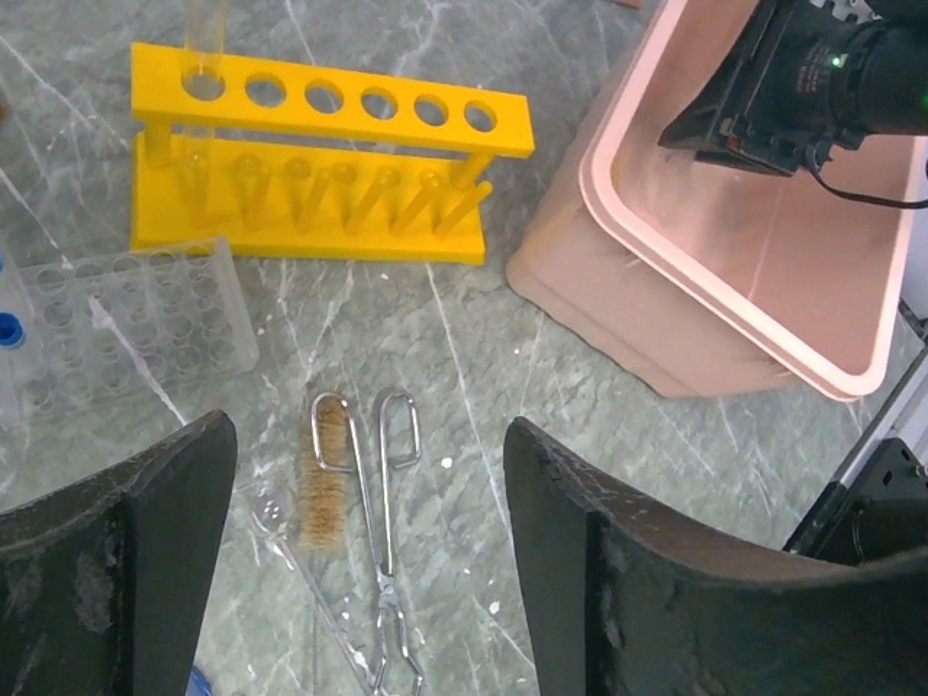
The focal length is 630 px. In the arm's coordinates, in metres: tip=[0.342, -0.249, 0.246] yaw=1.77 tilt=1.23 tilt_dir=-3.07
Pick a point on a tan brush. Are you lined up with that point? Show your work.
Tan brush: at (329, 412)
Spot straight below the gripper: (251, 502)
Error right in the picture: about 0.044 m
Error up in the picture: about 0.056 m
Picture right, in the arm's axes = (cos(yaw), sin(yaw)) = (cos(1.77), sin(1.77)) = (-0.198, 0.980)
Picture up, in the arm's axes = (-sin(yaw), cos(yaw)) = (-0.980, -0.198)
Move = error right * picture right + error up * picture up = 0.044 * (-0.198, 0.980) + 0.056 * (-0.980, -0.198) = (-0.064, 0.032) m
Goal = tip + move = (0.342, -0.249) + (-0.064, 0.032) = (0.278, -0.217) m
Length of the move = sqrt((-0.064)^2 + 0.032^2) = 0.072 m
Lined up (within 0.02 m)? 0.072 >= 0.02, so no
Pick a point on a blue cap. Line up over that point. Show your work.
Blue cap: at (5, 332)
Spot straight below the gripper: (251, 502)
Error right in the picture: about -0.120 m
Error up in the picture: about 0.061 m
Picture right, in the arm's axes = (cos(yaw), sin(yaw)) = (cos(1.77), sin(1.77)) = (-0.198, 0.980)
Picture up, in the arm's axes = (-sin(yaw), cos(yaw)) = (-0.980, -0.198)
Move = error right * picture right + error up * picture up = -0.120 * (-0.198, 0.980) + 0.061 * (-0.980, -0.198) = (-0.036, -0.130) m
Goal = tip + move = (0.342, -0.249) + (-0.036, -0.130) = (0.306, -0.379) m
Length of the move = sqrt((-0.036)^2 + (-0.130)^2) = 0.135 m
Lined up already (within 0.02 m)? 0.135 >= 0.02, so no
